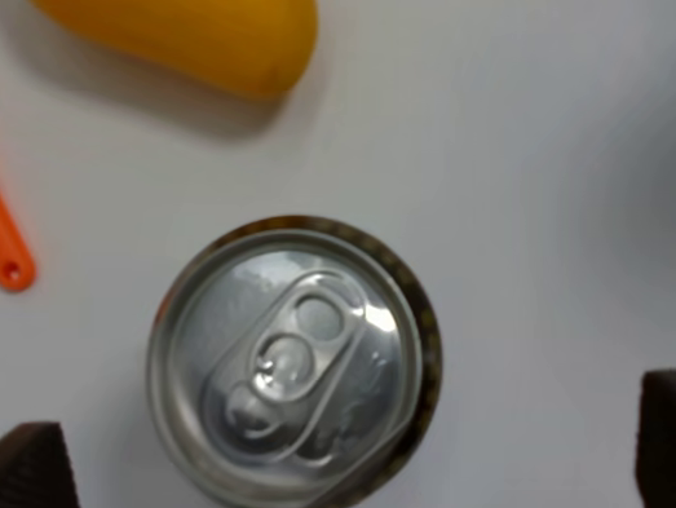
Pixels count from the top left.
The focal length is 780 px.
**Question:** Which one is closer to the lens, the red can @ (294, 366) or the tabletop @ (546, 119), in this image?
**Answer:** red can

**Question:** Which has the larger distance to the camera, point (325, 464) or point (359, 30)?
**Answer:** point (359, 30)

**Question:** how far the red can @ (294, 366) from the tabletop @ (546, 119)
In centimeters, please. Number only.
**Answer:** 15.4

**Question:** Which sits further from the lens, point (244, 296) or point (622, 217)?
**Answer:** point (622, 217)

